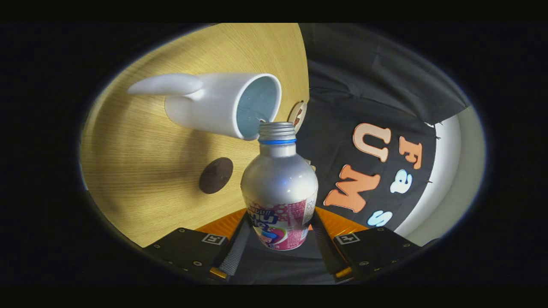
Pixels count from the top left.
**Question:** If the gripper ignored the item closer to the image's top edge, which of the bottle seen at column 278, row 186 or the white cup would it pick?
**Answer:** the bottle

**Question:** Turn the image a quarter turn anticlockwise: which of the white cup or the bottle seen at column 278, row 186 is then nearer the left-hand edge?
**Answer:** the white cup

